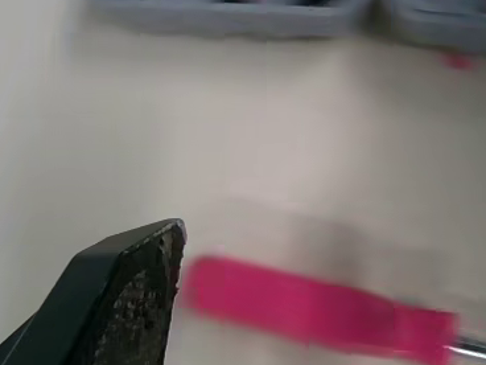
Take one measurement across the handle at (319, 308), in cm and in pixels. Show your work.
Real span ~ 2.0 cm
Opposite edges: (311, 344), (326, 280)
Apparent span = sqrt((326 - 311)**2 + (344 - 280)**2) = 66 px
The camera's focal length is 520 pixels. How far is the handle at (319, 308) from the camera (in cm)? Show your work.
Distance from the camera = focal length * real span / apparent span = 520 * 2.0 / 66 = 15.8 cm
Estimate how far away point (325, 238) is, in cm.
17.0
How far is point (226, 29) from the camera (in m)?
0.195
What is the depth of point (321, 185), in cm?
17.5
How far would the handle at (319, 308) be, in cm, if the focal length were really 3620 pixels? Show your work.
Distance from the camera = focal length * real span / apparent span = 3620 * 2.0 / 66 = 109.7 cm
